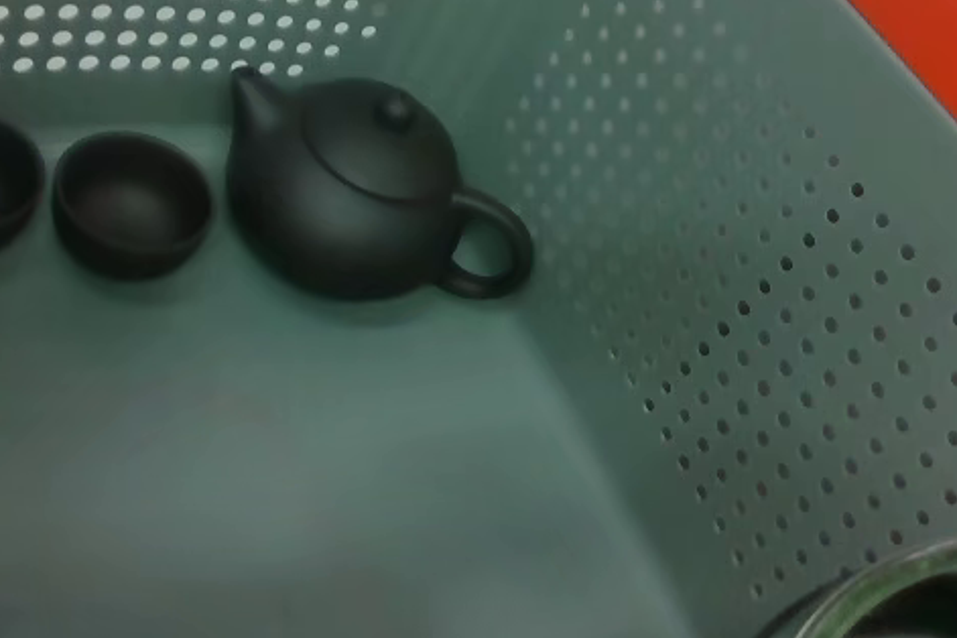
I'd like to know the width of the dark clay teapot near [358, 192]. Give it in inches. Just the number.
3.2
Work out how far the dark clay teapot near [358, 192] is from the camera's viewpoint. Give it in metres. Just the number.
0.375
